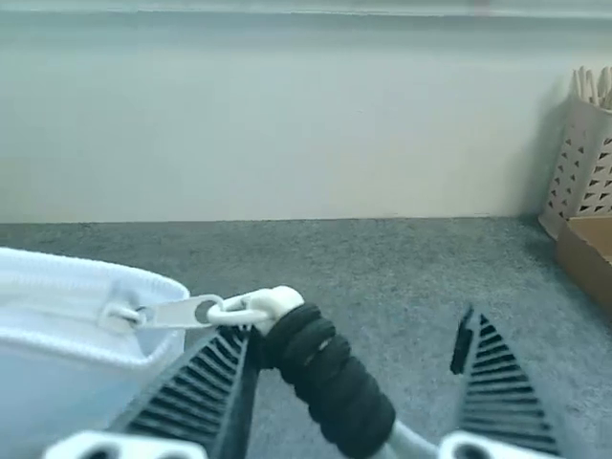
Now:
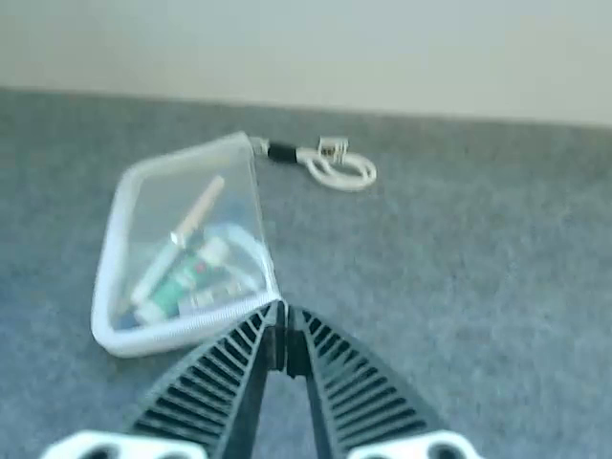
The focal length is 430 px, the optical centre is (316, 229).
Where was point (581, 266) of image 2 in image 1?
[428, 339]
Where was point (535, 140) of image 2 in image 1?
[380, 233]
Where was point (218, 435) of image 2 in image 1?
on the gripper
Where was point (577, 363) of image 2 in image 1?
[434, 430]
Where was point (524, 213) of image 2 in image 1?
[378, 299]
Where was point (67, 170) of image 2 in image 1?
out of view
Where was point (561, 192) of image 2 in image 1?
[405, 277]
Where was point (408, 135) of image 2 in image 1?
[275, 237]
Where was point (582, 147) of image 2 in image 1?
[417, 236]
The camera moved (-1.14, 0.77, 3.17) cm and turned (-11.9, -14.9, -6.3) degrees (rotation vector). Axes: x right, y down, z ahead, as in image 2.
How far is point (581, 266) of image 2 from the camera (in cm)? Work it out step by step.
Match in image 1: (428, 339)
Lens distortion: small
With the camera's turn undone = (428, 339) rotated by (11.9, 14.9, 6.3) degrees = (543, 272)
Shift in x = 543 - 581 = -38 px
Pixels from centre = 543 - 316 = 227 px
Depth = (focal length × move right - pixels from centre × move ahead) / shift = (430 × (-1.14) - 227 × 3.17) / (-38) = (-490.2 - 719.59) / (-38) = -1209.79 / (-38) = 31.8 cm
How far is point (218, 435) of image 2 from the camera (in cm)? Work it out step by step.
Match in image 1: it moves with the camera, so can't triangulate
Estimated depth ≈ 8.2 cm
